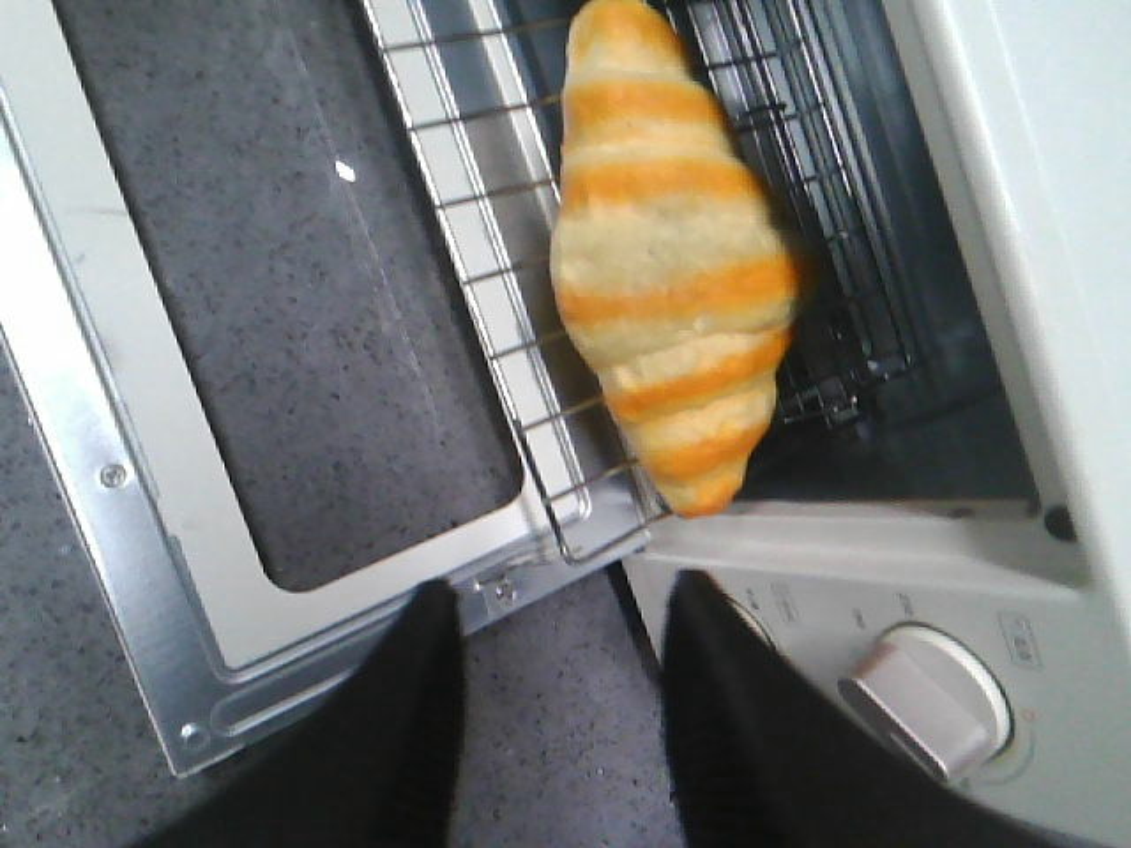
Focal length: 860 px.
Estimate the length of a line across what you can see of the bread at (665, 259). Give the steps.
True span ≈ 12.1 cm
Edge pixels: (566, 74), (761, 436)
Span in pixels = √((761 - 566)² + (436 - 74)²) = 411 px
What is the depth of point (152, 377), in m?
0.24
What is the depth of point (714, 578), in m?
0.28
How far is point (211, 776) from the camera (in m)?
0.27
